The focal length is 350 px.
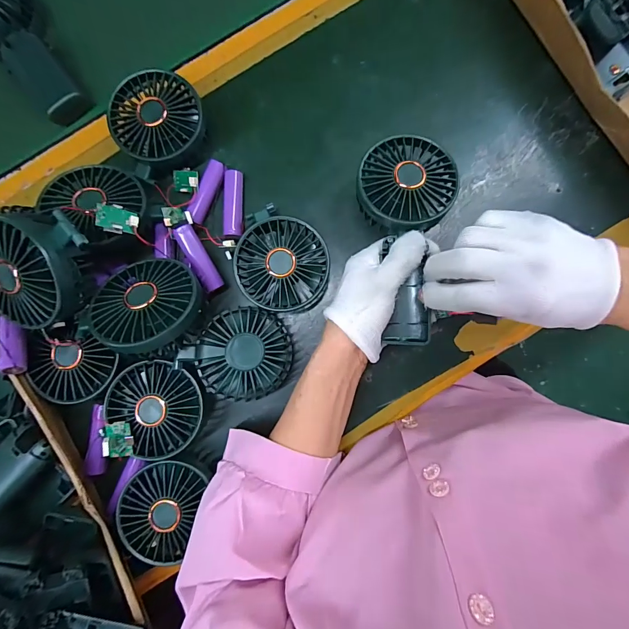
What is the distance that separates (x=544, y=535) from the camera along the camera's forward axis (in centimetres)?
20.1

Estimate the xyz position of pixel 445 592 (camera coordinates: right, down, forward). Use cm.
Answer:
(6.9, 14.3, 18.7)

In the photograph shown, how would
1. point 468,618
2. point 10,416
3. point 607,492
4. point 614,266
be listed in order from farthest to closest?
point 10,416, point 614,266, point 607,492, point 468,618

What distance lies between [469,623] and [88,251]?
0.344m

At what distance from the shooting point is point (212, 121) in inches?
14.20

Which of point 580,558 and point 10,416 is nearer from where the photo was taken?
point 580,558

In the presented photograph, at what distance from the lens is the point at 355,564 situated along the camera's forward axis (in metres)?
0.231

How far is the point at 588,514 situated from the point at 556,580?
41 millimetres

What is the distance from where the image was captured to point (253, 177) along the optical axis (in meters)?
0.367

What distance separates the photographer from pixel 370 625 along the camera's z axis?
7.88 inches

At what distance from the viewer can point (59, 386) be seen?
328 millimetres

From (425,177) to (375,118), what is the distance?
11.8 centimetres

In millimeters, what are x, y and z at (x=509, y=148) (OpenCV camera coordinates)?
(207, -176, 355)

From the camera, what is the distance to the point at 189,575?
0.290 meters

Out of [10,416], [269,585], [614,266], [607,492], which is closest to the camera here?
[607,492]

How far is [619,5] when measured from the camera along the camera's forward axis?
332 mm

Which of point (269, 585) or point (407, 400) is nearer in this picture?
point (269, 585)

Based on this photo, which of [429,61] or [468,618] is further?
[429,61]

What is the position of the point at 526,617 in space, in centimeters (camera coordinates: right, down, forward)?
(10.7, 15.1, 18.0)

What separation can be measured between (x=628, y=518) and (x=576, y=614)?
0.058 meters

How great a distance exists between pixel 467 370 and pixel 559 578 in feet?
0.625

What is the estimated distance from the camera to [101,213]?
0.292 meters

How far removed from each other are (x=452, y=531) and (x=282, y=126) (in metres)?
0.383
